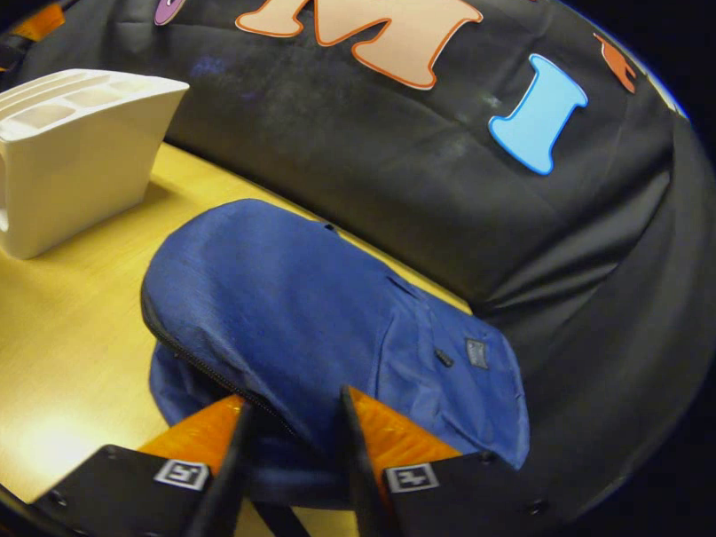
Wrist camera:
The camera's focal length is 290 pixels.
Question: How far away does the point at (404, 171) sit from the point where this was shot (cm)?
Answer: 49.1 cm

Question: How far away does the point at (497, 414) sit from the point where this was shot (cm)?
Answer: 20.9 cm

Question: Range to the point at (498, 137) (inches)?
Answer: 16.9 in

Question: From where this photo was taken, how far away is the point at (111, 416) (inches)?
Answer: 4.1 in

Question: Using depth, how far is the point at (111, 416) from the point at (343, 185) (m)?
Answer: 0.521 m

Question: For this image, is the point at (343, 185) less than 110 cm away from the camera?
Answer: Yes

